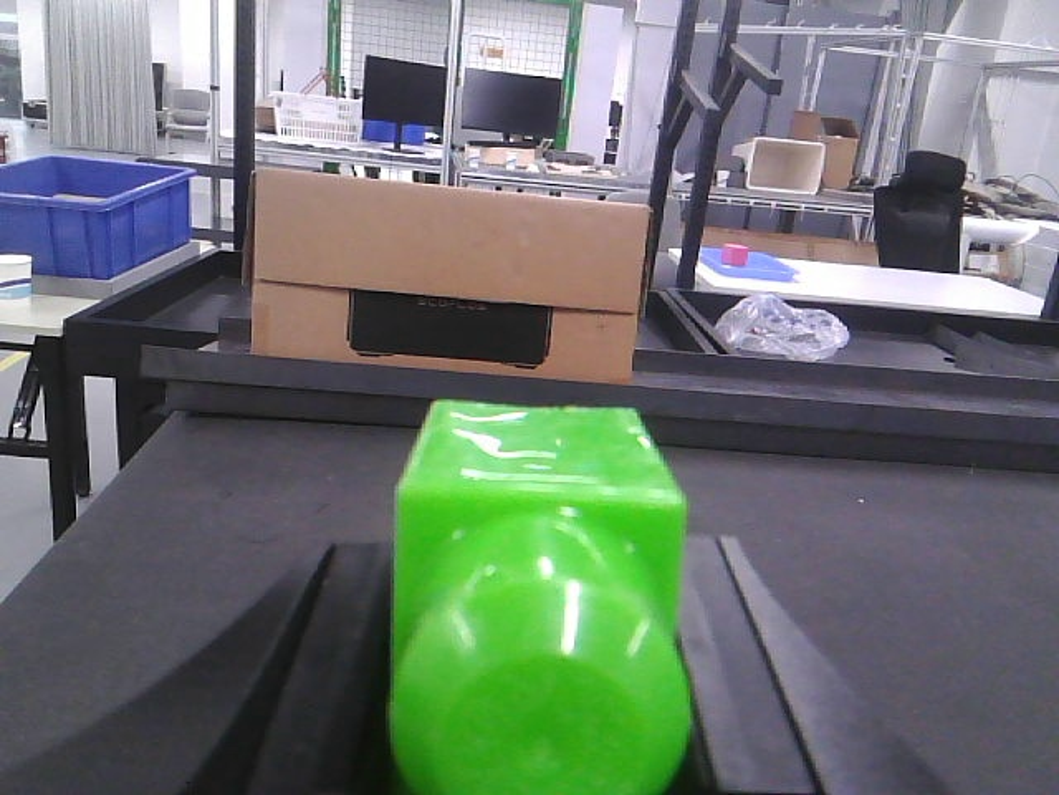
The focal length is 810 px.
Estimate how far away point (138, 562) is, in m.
0.675
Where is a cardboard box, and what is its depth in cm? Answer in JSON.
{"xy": [402, 274], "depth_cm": 93.1}
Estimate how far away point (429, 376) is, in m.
0.941
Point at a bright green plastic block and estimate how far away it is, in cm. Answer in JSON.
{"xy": [541, 683], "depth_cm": 7.4}
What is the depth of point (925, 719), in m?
0.589
